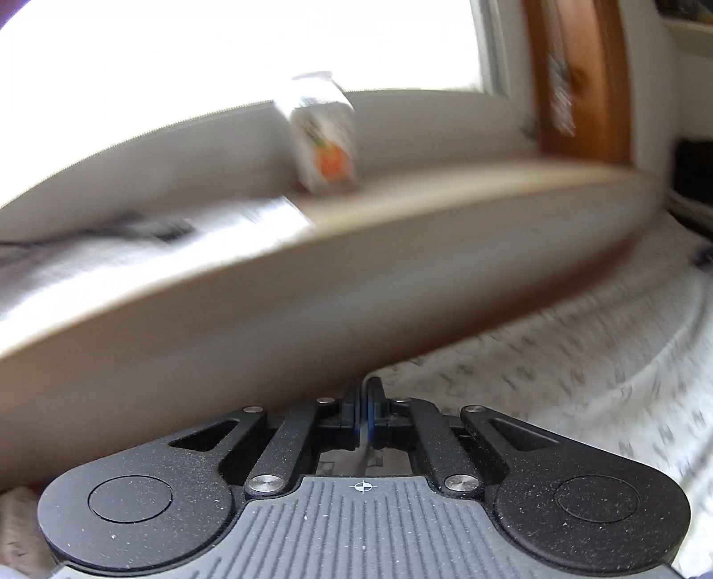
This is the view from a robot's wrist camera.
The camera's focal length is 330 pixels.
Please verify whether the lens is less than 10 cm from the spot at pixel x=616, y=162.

no

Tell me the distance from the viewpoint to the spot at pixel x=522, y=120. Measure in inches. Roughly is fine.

It's 13 in away.

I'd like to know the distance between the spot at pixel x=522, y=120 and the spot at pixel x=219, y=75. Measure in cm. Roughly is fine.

Estimated: 34 cm.

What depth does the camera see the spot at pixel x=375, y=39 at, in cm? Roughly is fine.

Depth: 24 cm.

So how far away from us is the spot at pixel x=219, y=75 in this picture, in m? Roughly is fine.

The depth is 0.19 m.

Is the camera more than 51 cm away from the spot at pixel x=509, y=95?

no

